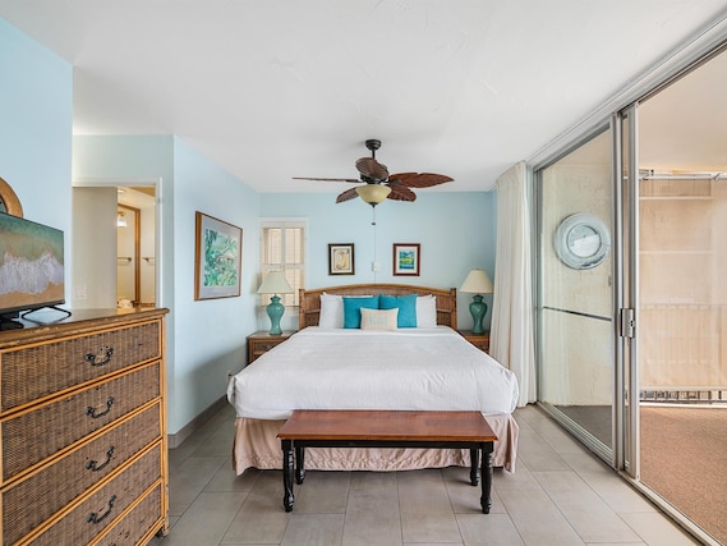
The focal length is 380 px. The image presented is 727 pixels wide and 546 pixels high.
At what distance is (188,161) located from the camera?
3.49 meters

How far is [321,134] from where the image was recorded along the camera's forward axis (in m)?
3.16

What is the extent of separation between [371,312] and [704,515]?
3.15 metres

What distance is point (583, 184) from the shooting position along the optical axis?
3.19 m

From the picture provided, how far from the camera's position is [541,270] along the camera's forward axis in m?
3.99

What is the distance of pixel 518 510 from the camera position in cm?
221

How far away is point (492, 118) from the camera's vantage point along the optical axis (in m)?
2.80

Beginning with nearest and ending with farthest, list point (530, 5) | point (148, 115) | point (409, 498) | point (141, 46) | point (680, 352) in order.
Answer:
point (530, 5) < point (141, 46) < point (409, 498) < point (148, 115) < point (680, 352)

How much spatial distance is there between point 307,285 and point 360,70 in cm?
345

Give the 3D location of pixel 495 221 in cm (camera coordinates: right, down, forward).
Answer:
(178, -69, 510)

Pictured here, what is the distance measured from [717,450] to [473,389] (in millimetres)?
1962

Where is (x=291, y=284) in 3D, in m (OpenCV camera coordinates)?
(-0.98, 0.16, 5.32)

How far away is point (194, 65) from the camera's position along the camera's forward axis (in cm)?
215

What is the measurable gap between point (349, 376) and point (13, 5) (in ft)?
8.27

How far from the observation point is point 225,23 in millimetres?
1788

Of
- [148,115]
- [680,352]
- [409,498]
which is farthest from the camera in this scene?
[680,352]

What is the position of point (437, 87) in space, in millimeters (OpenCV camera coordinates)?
(459, -1138, 2338)

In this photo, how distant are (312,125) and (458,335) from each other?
100 inches

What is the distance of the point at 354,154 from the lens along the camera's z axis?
3.63 metres

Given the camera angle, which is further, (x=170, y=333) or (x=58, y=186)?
(x=170, y=333)

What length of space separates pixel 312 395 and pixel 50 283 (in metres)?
1.54

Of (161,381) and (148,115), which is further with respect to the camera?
(148,115)

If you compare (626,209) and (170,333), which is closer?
(626,209)
